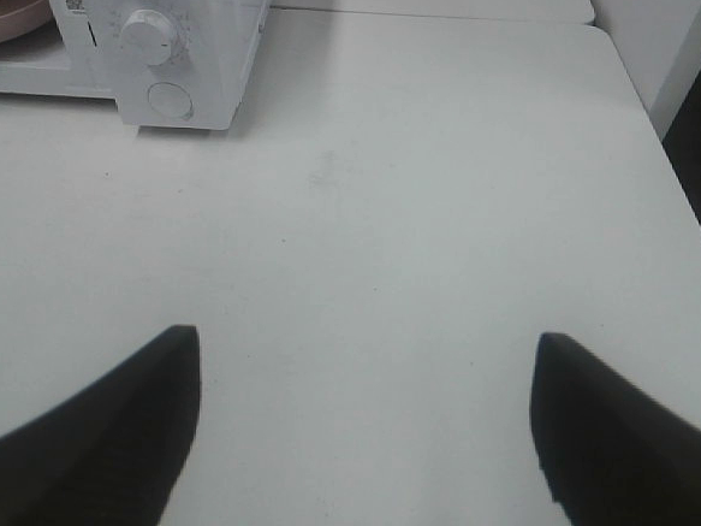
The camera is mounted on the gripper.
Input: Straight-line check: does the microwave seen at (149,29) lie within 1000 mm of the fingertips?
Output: Yes.
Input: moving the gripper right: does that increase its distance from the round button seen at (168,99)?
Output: Yes.
